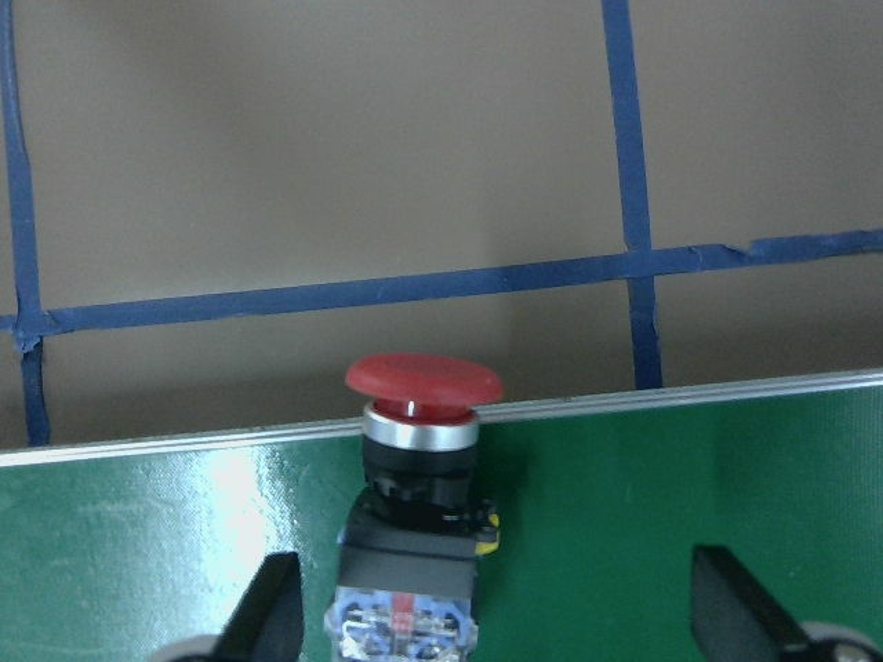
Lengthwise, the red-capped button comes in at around 4.2 cm.
